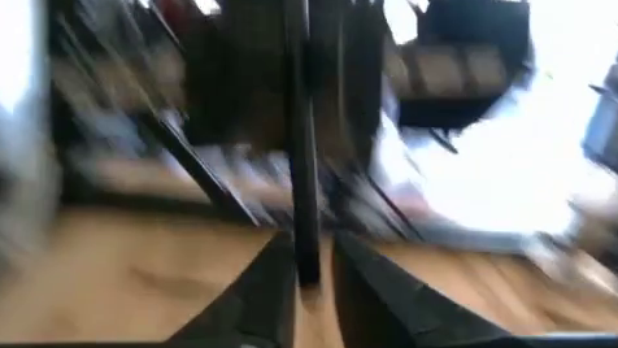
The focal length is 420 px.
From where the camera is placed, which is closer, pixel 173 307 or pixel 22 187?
pixel 173 307

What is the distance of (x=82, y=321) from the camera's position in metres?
0.351

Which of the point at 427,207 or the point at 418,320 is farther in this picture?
the point at 427,207

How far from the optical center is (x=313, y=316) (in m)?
0.416

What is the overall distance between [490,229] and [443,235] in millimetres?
84

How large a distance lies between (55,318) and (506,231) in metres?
0.592

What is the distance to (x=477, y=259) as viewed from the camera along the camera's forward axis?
0.590m

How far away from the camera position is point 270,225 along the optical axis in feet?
1.834

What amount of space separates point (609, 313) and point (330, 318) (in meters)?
0.349

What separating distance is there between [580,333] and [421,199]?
0.252m

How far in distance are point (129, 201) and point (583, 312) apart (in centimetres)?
57.2

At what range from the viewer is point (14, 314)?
342 millimetres

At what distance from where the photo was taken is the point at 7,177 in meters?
0.517

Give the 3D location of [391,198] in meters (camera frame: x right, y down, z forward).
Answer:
(0.116, 0.034, 0.613)

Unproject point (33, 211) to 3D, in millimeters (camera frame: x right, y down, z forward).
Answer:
(-302, 40, 440)

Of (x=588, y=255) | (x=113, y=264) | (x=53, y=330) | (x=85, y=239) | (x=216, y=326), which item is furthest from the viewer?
(x=588, y=255)

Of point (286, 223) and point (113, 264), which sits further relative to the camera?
point (286, 223)

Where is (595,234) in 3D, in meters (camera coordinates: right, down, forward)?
(0.349, 0.074, 0.537)

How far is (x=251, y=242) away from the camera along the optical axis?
526 millimetres

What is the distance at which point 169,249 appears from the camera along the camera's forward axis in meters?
0.478

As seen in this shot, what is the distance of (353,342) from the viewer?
0.087m

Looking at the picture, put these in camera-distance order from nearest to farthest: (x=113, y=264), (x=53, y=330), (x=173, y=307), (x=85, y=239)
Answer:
1. (x=53, y=330)
2. (x=173, y=307)
3. (x=113, y=264)
4. (x=85, y=239)

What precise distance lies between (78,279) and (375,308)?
41.3 cm
